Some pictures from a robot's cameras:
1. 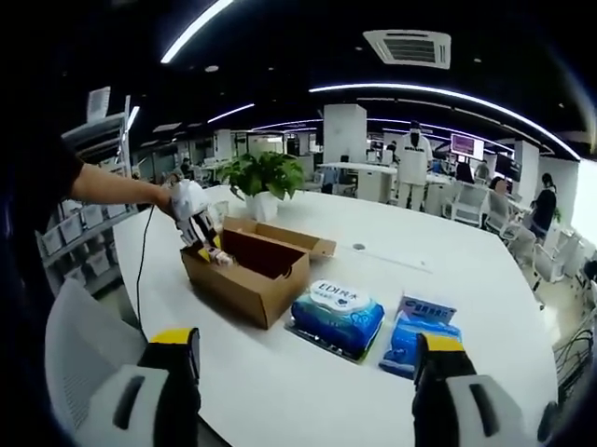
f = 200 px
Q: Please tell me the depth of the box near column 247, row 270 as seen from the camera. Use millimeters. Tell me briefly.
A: 502 mm from the camera.
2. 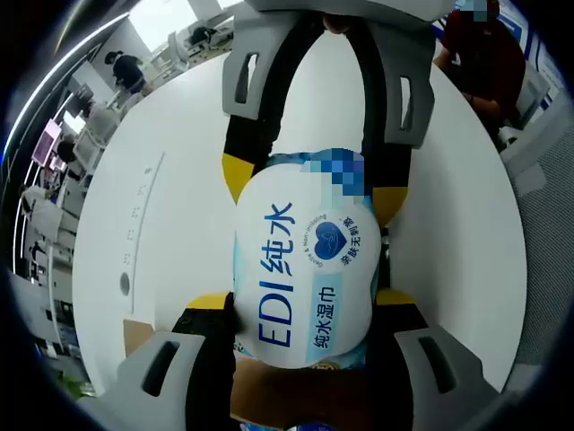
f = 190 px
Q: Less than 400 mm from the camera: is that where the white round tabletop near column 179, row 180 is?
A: Yes
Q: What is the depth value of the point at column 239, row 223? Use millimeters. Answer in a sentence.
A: I'd say 100 mm.
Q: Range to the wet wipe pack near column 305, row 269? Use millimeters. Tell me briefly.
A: About 83 mm from the camera.
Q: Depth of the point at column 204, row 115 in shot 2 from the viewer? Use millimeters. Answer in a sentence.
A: The camera is 293 mm from the point at column 204, row 115 in shot 2.
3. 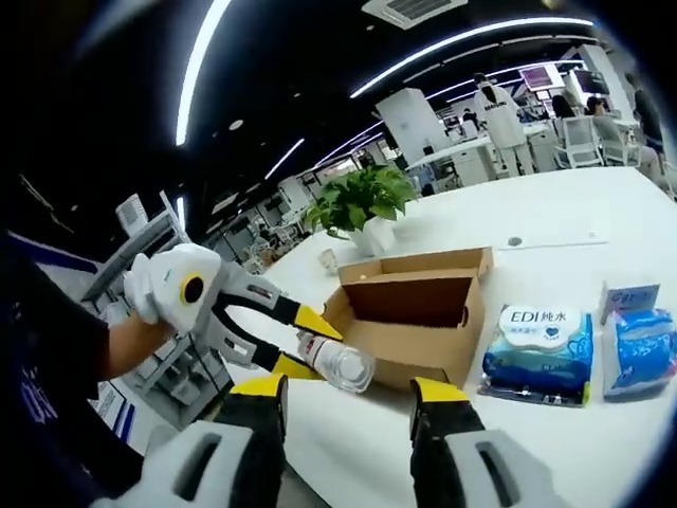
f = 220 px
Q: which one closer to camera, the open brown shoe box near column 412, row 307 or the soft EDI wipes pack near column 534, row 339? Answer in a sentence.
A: It looks like the soft EDI wipes pack is nearer.
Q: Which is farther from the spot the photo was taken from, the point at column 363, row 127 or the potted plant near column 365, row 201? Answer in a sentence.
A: The point at column 363, row 127 is further away.
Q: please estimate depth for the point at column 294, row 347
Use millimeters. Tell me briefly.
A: About 546 mm from the camera.
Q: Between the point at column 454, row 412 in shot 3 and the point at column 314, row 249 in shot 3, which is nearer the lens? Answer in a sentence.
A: The point at column 454, row 412 in shot 3 is the nearer one.
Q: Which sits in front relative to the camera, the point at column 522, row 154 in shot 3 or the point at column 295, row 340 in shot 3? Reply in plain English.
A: The point at column 295, row 340 in shot 3, by the look of it.
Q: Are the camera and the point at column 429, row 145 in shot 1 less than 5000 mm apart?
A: Yes
